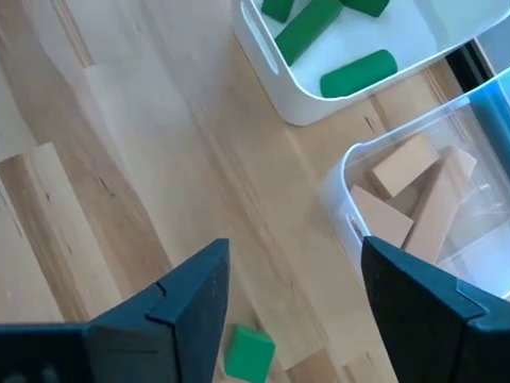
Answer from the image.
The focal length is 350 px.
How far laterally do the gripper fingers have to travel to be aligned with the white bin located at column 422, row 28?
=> Right 14.3 cm.
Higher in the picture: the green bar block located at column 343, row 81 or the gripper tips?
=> The green bar block located at column 343, row 81.
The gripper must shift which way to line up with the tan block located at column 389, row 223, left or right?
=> Right.
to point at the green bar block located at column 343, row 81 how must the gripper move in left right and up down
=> Right 5.5 cm, then up 4.1 cm.
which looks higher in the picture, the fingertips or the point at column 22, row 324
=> The fingertips.
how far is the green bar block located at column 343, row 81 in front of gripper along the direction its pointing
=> About 21.0 cm.
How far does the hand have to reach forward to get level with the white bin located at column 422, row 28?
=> About 27.7 cm.
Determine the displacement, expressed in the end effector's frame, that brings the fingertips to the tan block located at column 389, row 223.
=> Right 9.4 cm, then down 7.2 cm, then forward 16.8 cm.
